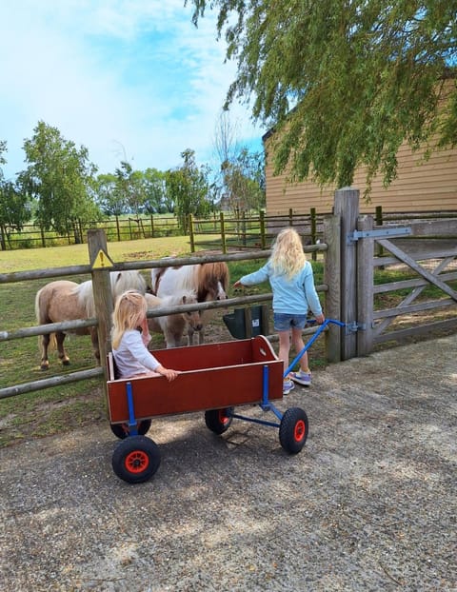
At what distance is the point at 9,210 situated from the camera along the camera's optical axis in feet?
96.3

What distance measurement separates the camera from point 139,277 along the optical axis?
4.93m

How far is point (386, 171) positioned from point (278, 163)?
2124mm

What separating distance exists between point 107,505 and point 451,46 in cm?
777

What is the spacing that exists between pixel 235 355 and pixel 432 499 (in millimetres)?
1546

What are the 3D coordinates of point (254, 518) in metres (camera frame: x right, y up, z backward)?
(0.13, -1.13, -2.29)

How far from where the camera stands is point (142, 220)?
30.7 m

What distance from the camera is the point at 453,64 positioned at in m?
7.32

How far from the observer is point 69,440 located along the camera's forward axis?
3.28 metres

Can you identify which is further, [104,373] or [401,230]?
[401,230]

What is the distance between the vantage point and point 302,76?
8211 millimetres

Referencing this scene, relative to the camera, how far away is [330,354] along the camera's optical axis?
4.75 meters

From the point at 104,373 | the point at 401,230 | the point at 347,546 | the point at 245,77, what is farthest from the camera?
the point at 245,77

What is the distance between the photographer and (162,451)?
3.03 meters

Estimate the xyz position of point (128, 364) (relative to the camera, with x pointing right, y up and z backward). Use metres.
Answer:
(-0.65, -0.44, -2.90)

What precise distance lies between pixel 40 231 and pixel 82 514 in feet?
91.6

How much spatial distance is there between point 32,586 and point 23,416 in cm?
218

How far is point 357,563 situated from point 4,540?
1.69 meters

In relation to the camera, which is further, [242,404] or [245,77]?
[245,77]

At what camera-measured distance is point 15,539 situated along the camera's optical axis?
7.30 ft

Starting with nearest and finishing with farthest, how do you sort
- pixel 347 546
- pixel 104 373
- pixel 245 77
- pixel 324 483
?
pixel 347 546
pixel 324 483
pixel 104 373
pixel 245 77

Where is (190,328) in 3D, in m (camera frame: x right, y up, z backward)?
(-0.41, -0.36, -4.94)

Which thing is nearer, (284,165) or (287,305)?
(287,305)
